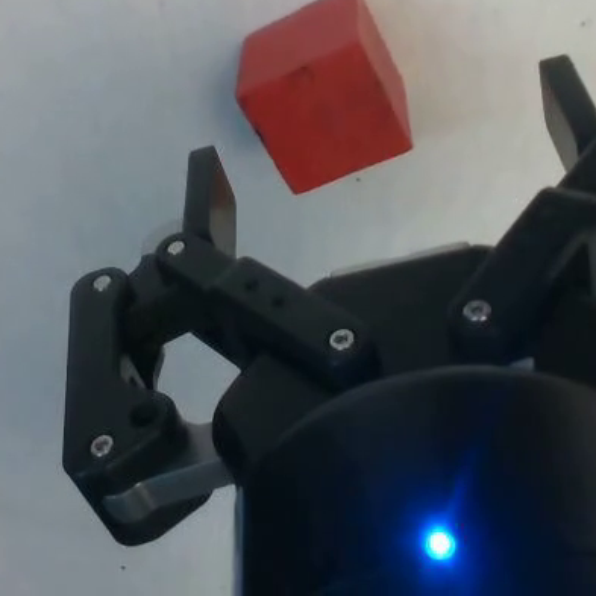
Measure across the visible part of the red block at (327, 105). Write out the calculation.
Actual size ≈ 6.5 cm
Edges: (285, 17), (358, 169)
Apparent size = √((358 - 285)² + (169 - 17)²) = 169 px
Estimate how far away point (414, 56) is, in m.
0.365
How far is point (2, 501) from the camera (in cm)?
56.0
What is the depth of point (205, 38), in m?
0.364
